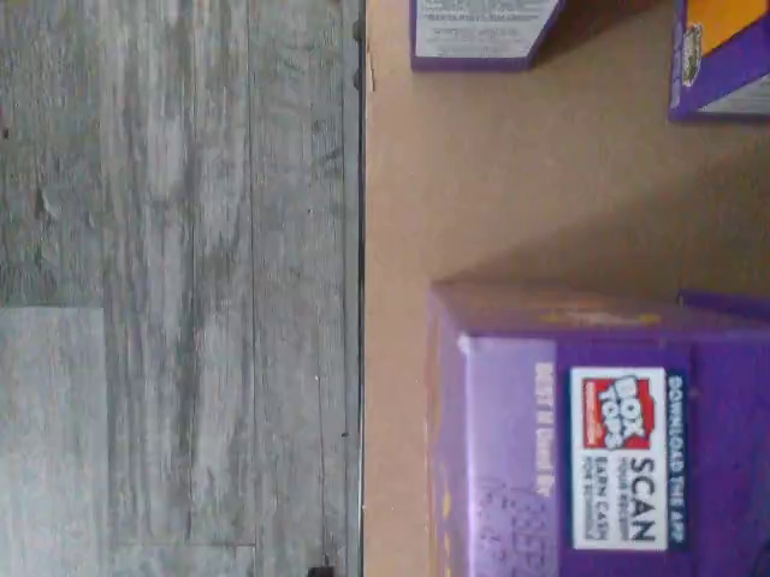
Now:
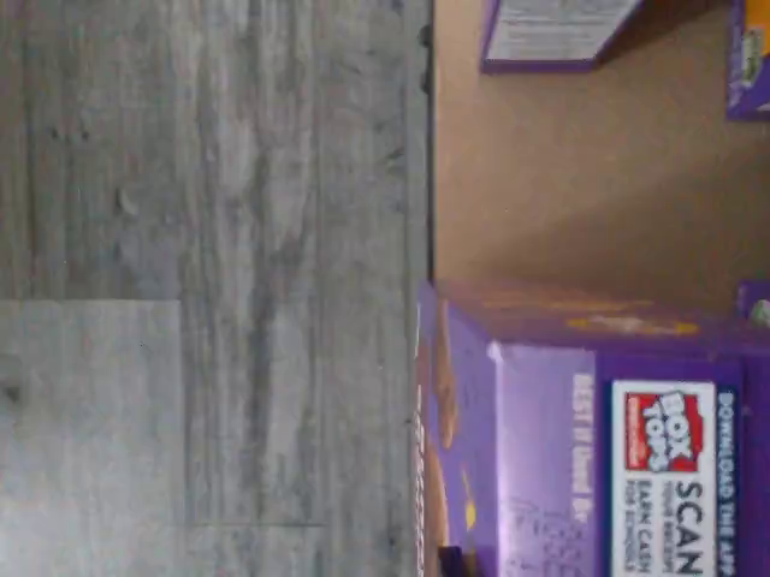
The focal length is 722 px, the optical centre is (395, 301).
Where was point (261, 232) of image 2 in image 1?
[191, 236]
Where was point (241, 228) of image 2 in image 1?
[170, 232]
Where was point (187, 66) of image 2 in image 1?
[113, 60]
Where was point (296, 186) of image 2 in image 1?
[229, 188]
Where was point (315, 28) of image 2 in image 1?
[249, 22]
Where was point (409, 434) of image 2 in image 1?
[346, 449]
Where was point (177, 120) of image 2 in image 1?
[102, 117]
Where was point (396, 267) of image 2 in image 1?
[334, 274]
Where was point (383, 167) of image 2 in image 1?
[321, 168]
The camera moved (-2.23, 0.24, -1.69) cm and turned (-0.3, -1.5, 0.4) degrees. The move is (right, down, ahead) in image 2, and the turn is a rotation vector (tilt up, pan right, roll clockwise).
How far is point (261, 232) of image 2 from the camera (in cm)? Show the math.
Same point in image 1: (191, 236)
Lens distortion: small
Corrected for the turn = (191, 236) rotated by (0.3, 1.5, -0.4) degrees = (211, 234)
Shift in x = 211 - 261 = -50 px
Pixels from centre = 211 - 395 = -184 px
Depth = (focal length * move right - pixels from centre * move ahead) / shift = (722 * (-2.23) - (-184) * (-1.69)) / (-50) = (-1610.06 - 310.96) / (-50) = -1921.02 / (-50) = 38.4 cm
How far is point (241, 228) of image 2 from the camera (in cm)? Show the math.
Same point in image 1: (170, 232)
Lens distortion: small
Corrected for the turn = (170, 232) rotated by (0.3, 1.5, -0.4) degrees = (190, 230)
Shift in x = 190 - 241 = -51 px
Pixels from centre = 190 - 395 = -205 px
Depth = (focal length * move right - pixels from centre * move ahead) / shift = (722 * (-2.23) - (-205) * (-1.69)) / (-51) = (-1610.06 - 346.45) / (-51) = -1956.51 / (-51) = 38.4 cm
